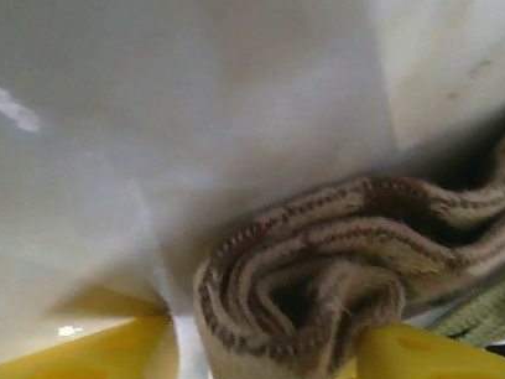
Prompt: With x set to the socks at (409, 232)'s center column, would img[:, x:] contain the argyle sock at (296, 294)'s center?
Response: No

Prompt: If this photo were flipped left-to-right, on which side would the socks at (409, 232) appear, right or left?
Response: Left

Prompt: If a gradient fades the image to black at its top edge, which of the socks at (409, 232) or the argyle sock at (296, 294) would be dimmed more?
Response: The socks

